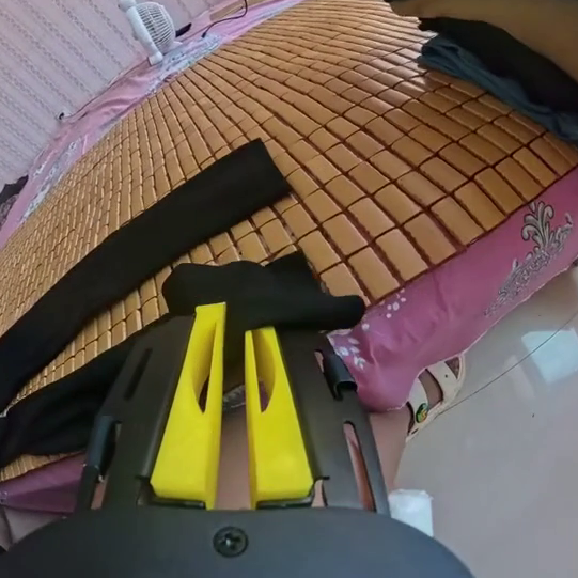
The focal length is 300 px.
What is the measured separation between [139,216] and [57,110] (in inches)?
71.30

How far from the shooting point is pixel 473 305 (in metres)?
0.222

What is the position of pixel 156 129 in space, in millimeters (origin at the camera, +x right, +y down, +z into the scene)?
(-250, -323, 512)

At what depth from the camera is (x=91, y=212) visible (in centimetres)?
46.2

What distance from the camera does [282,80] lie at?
391mm

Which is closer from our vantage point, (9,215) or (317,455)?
(317,455)

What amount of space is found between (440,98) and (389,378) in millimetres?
275

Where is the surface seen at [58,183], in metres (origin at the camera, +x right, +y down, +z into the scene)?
(-0.680, -0.338, 0.701)

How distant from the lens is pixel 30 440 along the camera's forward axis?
0.243 meters

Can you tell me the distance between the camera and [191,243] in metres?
0.287

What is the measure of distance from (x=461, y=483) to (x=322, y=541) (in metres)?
0.659

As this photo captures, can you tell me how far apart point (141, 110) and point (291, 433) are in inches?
33.02

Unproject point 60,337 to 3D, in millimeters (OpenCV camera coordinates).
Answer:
(-286, 58, 302)

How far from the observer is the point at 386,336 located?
0.208 meters

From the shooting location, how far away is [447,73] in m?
0.273

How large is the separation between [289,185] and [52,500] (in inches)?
21.24

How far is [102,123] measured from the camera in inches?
30.61

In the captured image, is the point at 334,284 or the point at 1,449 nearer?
the point at 334,284

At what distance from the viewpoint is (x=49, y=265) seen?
0.452 m

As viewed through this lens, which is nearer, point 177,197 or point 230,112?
point 177,197

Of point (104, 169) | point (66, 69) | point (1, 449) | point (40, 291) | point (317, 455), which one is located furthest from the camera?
point (66, 69)

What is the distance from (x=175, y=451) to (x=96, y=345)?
29.2 cm

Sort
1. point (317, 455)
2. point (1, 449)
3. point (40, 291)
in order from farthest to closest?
point (40, 291) > point (1, 449) > point (317, 455)
